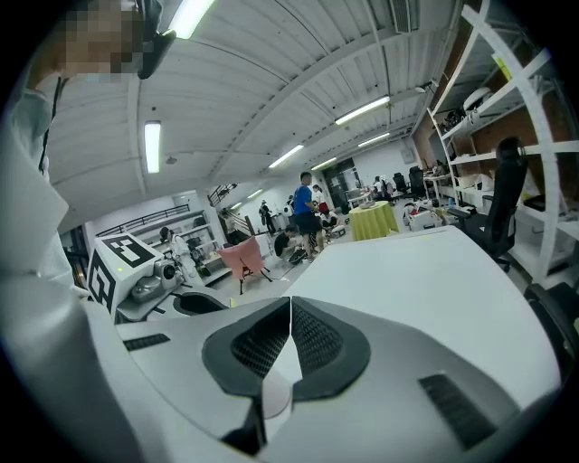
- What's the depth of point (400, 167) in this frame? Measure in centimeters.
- 430.9 cm.
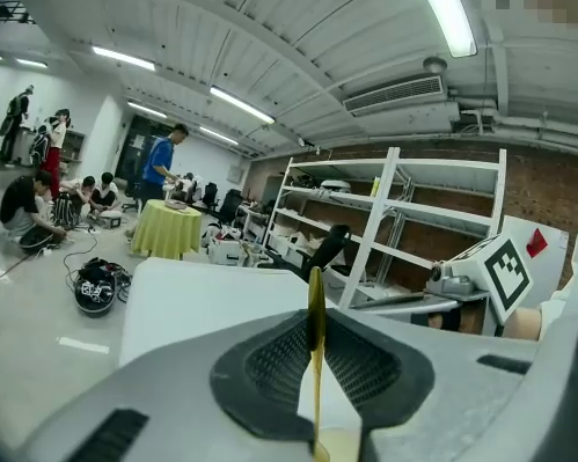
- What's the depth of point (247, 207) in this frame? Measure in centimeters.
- 493.0 cm.
